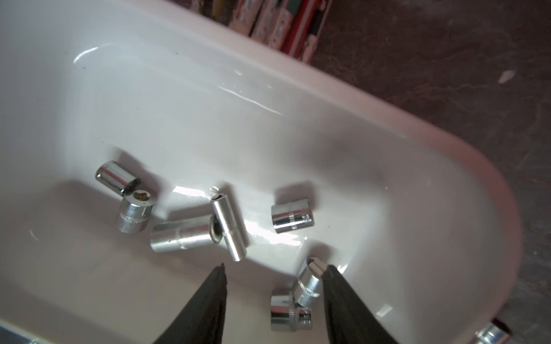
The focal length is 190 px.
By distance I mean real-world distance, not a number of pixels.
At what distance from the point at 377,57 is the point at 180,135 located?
0.421 feet

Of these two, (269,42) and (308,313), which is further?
(308,313)

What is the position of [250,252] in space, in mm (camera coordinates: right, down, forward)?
(-17, 60, 151)

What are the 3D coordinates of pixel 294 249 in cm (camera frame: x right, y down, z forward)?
(1.7, 5.6, 14.6)

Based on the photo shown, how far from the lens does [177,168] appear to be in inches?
5.39

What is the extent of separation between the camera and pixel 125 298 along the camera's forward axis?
0.444ft

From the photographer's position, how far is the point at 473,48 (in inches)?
4.05

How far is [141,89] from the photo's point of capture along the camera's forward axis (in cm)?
12.3

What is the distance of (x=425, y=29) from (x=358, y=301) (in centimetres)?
13.0

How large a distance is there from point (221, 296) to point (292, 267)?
73mm

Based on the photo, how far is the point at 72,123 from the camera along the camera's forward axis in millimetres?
133

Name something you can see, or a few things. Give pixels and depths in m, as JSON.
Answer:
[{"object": "storage box", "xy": [298, 127], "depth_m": 0.121}]

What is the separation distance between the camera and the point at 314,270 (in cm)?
13.9

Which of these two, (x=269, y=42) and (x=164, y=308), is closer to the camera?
(x=269, y=42)

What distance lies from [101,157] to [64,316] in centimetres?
9.3

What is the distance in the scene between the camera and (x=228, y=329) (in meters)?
0.14

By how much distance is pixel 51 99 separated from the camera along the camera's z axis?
11.9 centimetres
